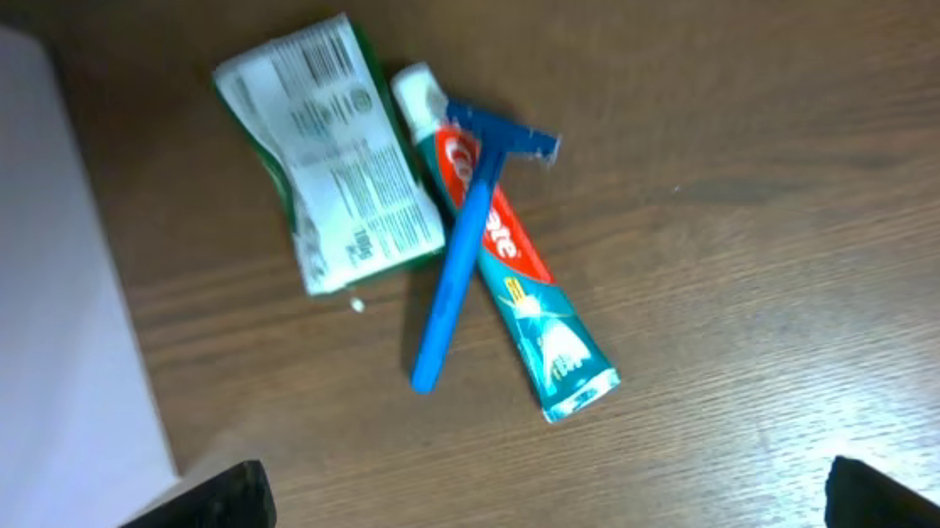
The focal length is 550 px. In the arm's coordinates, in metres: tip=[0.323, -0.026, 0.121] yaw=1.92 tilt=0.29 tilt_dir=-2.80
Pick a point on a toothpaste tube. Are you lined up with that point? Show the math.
Toothpaste tube: at (524, 285)
Spot straight below the gripper: (536, 339)
Offset right in the image ≈ -0.005 m
Offset up in the image ≈ 0.021 m
Image right, in the arm's axes = (cos(yaw), sin(yaw)) = (cos(1.92), sin(1.92)) = (-0.342, 0.940)
Image up, in the arm's axes = (-sin(yaw), cos(yaw)) = (-0.940, -0.342)
Move = offset right × image right + offset up × image up = -0.005 × (-0.342, 0.940) + 0.021 × (-0.940, -0.342) = (-0.018, -0.012) m
Goal = tip + move = (0.323, -0.026) + (-0.018, -0.012) = (0.305, -0.038) m
Length of the move = √((-0.018)² + (-0.012)²) = 0.022 m
Lined up (within 0.02 m)? 0.022 ≥ 0.02, so no
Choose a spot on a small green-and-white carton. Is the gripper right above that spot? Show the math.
Small green-and-white carton: at (328, 150)
Spot straight below the gripper: (536, 339)
Offset right in the image ≈ -0.073 m
Offset up in the image ≈ 0.070 m
Image right, in the arm's axes = (cos(yaw), sin(yaw)) = (cos(1.92), sin(1.92)) = (-0.342, 0.940)
Image up, in the arm's axes = (-sin(yaw), cos(yaw)) = (-0.940, -0.342)
Move = offset right × image right + offset up × image up = -0.073 × (-0.342, 0.940) + 0.070 × (-0.940, -0.342) = (-0.041, -0.093) m
Goal = tip + move = (0.323, -0.026) + (-0.041, -0.093) = (0.282, -0.119) m
Length of the move = √((-0.041)² + (-0.093)²) = 0.102 m
Lined up (within 0.02 m)? 0.102 ≥ 0.02, so no
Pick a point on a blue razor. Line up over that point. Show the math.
Blue razor: at (456, 253)
Spot straight below the gripper: (536, 339)
Offset right in the image ≈ -0.029 m
Offset up in the image ≈ 0.034 m
Image right, in the arm's axes = (cos(yaw), sin(yaw)) = (cos(1.92), sin(1.92)) = (-0.342, 0.940)
Image up, in the arm's axes = (-sin(yaw), cos(yaw)) = (-0.940, -0.342)
Move = offset right × image right + offset up × image up = -0.029 × (-0.342, 0.940) + 0.034 × (-0.940, -0.342) = (-0.022, -0.039) m
Goal = tip + move = (0.323, -0.026) + (-0.022, -0.039) = (0.301, -0.065) m
Length of the move = √((-0.022)² + (-0.039)²) = 0.045 m
Lined up before moving (within 0.02 m)? 0.045 ≥ 0.02, so no
